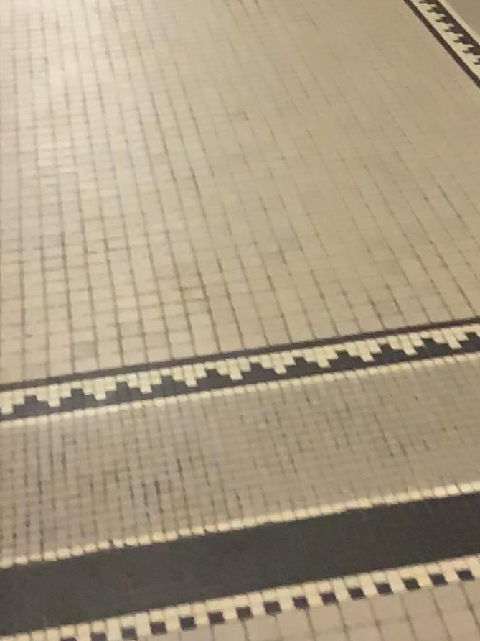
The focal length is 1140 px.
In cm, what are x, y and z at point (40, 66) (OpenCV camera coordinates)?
(-56, -71, 314)

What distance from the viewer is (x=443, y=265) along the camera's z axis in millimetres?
2272

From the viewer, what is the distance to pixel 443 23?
3.29 meters

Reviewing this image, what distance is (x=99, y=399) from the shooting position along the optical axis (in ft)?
6.57

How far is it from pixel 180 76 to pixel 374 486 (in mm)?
1591

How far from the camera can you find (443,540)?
5.57ft

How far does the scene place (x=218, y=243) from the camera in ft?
7.79

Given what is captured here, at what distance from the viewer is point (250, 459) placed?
187 centimetres

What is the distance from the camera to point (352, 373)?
2.03m

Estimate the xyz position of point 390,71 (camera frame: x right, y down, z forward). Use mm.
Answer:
(406, -670, 3025)

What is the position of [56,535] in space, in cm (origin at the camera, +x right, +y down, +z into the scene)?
(-27, 32, 175)

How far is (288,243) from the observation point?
2357 millimetres

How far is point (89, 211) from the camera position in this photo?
250 cm
